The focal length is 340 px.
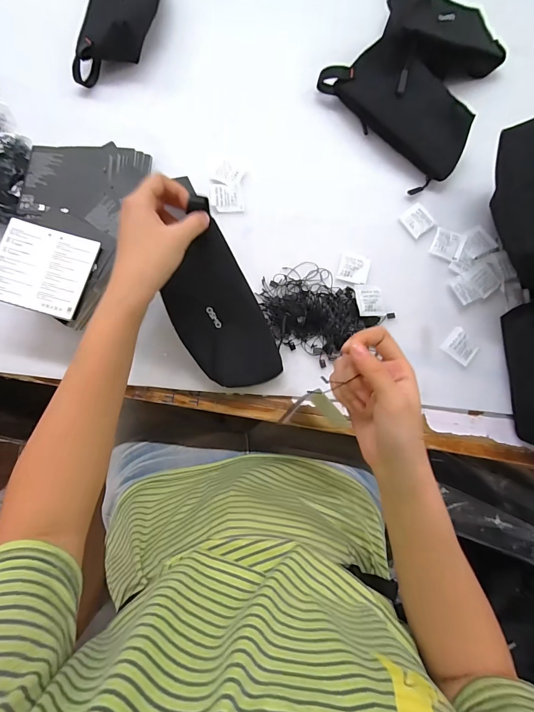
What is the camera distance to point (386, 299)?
0.447 meters

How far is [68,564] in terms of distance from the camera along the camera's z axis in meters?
0.258

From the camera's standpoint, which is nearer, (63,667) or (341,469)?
(63,667)

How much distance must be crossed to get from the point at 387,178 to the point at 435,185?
6.9cm

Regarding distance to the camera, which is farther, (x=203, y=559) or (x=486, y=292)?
(x=486, y=292)

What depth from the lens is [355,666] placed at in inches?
9.02

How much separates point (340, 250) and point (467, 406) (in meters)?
0.259

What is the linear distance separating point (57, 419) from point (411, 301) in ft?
1.377

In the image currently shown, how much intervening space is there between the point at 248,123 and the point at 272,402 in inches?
15.75

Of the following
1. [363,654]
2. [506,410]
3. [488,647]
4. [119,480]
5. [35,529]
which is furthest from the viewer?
[119,480]

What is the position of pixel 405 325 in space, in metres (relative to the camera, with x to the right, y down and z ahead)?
(0.181, -0.040, 0.444)

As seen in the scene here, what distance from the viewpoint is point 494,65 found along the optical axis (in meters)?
0.491

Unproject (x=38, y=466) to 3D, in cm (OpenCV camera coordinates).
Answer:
(-18.5, 9.0, 27.5)

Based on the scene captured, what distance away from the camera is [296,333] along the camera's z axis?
1.404ft

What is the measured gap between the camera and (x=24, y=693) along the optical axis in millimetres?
178

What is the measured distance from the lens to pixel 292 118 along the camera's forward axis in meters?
0.490

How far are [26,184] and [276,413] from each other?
1.371 feet

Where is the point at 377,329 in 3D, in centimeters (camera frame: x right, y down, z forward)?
(9.5, -2.2, 29.1)

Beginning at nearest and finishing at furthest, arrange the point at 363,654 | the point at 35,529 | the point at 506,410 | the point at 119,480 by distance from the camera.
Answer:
the point at 363,654 < the point at 35,529 < the point at 506,410 < the point at 119,480

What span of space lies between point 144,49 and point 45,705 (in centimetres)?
70.4

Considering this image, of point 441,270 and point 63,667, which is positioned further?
point 441,270

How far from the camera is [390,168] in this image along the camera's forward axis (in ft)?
1.544

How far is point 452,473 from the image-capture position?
669 millimetres
